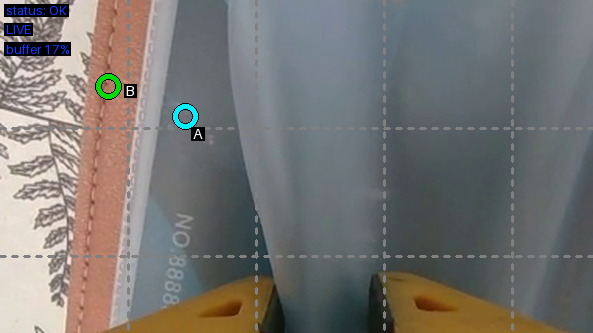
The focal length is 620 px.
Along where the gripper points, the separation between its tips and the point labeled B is 23 mm.
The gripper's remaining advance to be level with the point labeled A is 14 mm.
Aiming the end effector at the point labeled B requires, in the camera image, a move up.
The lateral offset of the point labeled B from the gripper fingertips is 37 mm left.
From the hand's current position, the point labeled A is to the left.
